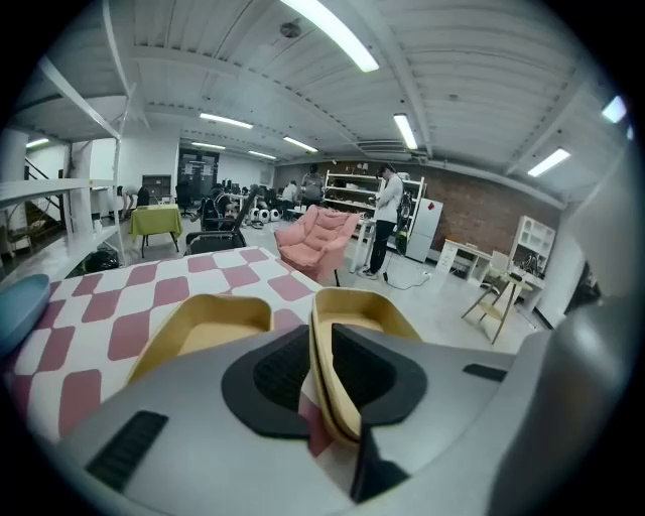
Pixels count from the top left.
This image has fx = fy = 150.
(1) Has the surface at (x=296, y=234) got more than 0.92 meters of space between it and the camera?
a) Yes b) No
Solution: a) Yes
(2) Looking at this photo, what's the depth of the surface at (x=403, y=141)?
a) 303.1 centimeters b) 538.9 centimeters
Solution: a) 303.1 centimeters
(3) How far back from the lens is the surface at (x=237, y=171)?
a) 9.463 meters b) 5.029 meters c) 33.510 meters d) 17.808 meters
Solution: b) 5.029 meters
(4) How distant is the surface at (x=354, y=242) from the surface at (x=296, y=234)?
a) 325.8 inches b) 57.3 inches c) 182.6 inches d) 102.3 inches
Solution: d) 102.3 inches
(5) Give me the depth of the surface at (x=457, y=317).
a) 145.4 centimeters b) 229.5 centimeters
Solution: a) 145.4 centimeters
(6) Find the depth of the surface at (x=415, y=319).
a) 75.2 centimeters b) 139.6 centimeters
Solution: b) 139.6 centimeters
